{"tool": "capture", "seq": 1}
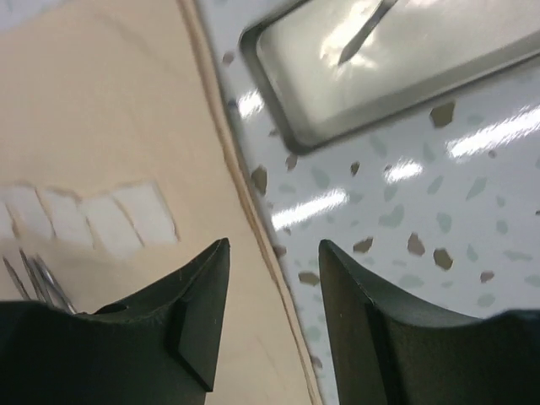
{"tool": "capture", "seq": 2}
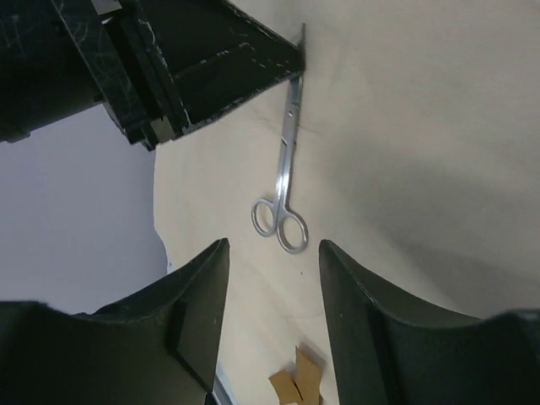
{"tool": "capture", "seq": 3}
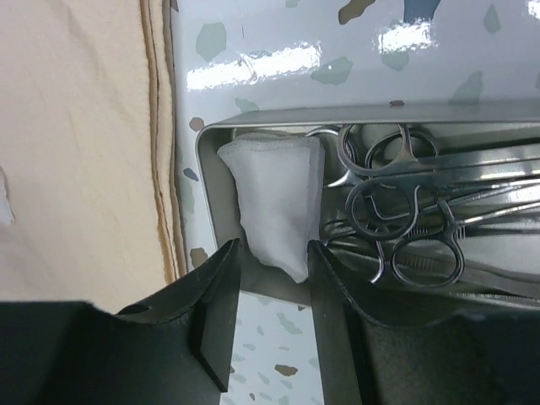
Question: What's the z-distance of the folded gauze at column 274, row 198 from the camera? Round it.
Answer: 15cm

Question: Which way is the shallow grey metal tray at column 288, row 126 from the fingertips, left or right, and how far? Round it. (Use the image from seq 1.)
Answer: Right by 1cm

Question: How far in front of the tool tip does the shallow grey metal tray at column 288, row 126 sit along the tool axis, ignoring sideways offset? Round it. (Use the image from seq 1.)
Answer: 12cm

